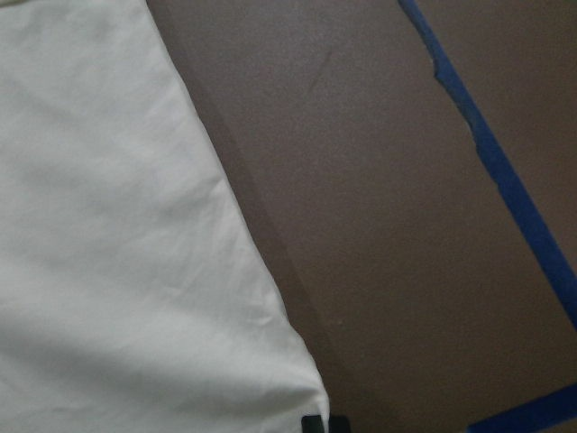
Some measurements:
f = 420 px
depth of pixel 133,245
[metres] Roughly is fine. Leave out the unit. 0.19
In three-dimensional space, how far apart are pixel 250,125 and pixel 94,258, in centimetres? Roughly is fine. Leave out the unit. 9
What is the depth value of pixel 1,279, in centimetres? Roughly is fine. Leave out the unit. 19
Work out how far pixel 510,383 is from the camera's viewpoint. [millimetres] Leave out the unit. 157
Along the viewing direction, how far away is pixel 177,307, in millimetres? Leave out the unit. 179
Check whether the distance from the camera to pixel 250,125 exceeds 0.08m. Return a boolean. true
